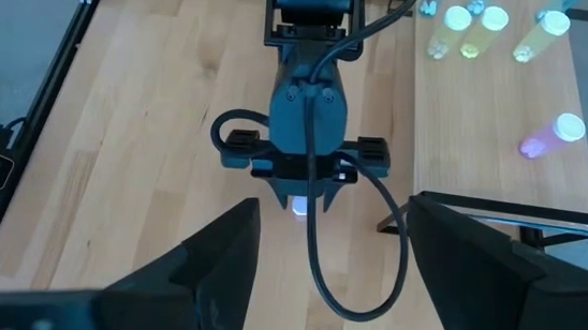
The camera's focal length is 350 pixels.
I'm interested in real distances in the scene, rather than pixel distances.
- distance from the spot at pixel (195,110) to the spot at pixel (203,93): 3 centimetres
- distance from the spot at pixel (196,291) to the spot at pixel (4,118): 182 centimetres
- distance from the spot at pixel (237,68) to the spot at pixel (167,199): 24 centimetres
- range to the spot at pixel (167,199): 49 centimetres
- the spot at pixel (30,16) range from camera: 160 centimetres
